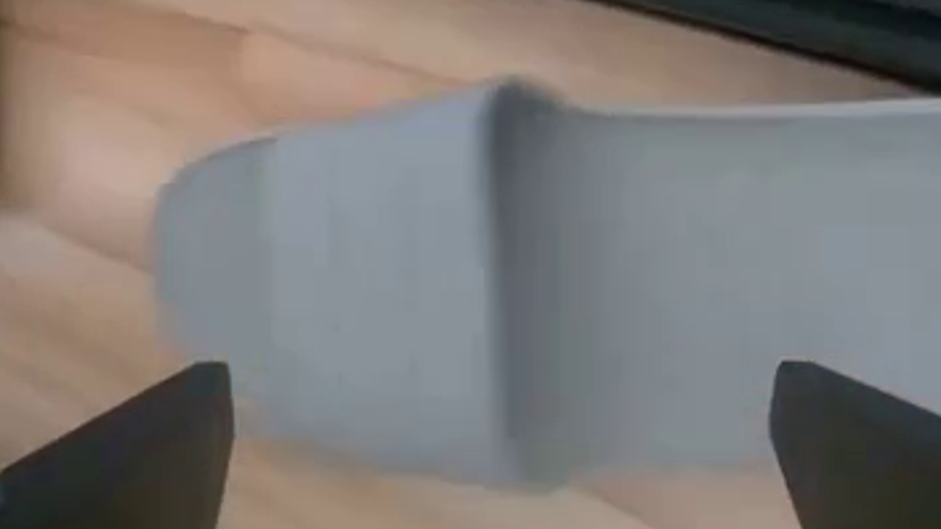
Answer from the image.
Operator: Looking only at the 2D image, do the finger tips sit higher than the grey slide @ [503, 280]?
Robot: No.
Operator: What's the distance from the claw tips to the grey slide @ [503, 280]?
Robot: Something like 94 millimeters.
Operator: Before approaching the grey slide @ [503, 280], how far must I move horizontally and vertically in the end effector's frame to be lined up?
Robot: It's 6 millimeters to the right and 23 millimeters down in the gripper's frame.
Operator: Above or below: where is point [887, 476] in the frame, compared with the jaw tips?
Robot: In the frame, point [887, 476] is below the jaw tips.
